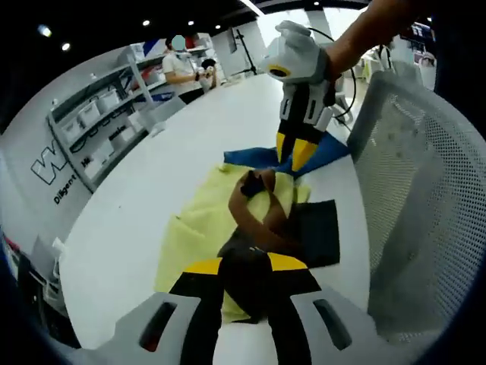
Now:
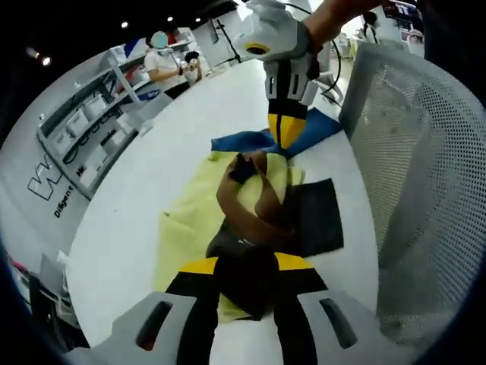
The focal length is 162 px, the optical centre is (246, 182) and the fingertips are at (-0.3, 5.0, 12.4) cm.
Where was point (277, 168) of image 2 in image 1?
[284, 186]
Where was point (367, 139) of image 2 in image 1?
[372, 161]
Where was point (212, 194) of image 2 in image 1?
[223, 204]
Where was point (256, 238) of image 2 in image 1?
[266, 246]
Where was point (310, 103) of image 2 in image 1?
[323, 129]
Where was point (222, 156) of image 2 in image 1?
[233, 169]
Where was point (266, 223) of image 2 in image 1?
[275, 235]
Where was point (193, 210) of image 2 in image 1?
[202, 216]
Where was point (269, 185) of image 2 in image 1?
[276, 201]
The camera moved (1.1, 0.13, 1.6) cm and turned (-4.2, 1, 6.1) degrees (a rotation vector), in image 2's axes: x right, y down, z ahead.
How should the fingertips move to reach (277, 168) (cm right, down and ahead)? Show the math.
In image 1: (284, 186)
Lens distortion: small
Without the rotation = (284, 186) rotated by (4.2, -1, -6.1) degrees = (281, 170)
Shift in x = 281 - 277 = 4 px, too small to triangulate
Depth by eye ≈ 20.0 cm
Right of the camera ≈ 4.0 cm
Down from the camera ≈ -1.7 cm
Offset = (right, down, depth) - fingertips = (4.0, -1.7, 20.0) - (-0.3, 5.0, 12.4) = (4.3, -6.7, 7.6) cm
Is that point where the fingertips would close? no
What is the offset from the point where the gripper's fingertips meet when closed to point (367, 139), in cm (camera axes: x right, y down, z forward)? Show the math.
In image 1: (372, 161)
Lens distortion: too large to triangulate
Depth by eye ≈ 18.9 cm
Right of the camera ≈ 18.5 cm
Down from the camera ≈ -6.5 cm
Offset = (right, down, depth) - fingertips = (18.5, -6.5, 18.9) - (-0.3, 5.0, 12.4) = (18.8, -11.5, 6.5) cm
Is that point where the fingertips would close? no
